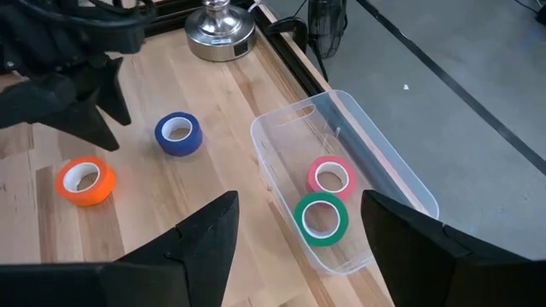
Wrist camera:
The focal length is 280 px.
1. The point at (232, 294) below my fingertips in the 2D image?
yep
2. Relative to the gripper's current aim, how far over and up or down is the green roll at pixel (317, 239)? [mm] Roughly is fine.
33mm right; 141mm down
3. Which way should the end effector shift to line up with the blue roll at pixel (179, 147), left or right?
left
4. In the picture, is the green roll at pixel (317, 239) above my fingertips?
nope
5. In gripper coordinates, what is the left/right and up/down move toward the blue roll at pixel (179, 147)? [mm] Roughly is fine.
147mm left; 70mm down
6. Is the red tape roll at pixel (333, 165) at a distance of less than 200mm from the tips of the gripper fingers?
nope
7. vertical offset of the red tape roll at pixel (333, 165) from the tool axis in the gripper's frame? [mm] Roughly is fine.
84mm down
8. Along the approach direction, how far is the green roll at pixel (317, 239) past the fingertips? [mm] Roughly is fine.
158mm
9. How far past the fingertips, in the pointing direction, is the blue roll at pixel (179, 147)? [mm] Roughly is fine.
261mm
